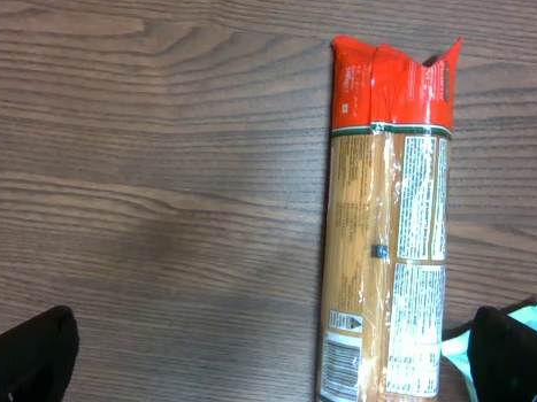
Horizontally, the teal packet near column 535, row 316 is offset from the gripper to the right.
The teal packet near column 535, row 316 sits 264mm from the camera.
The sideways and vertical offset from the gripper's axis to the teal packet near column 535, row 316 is 191mm to the right and 121mm down.
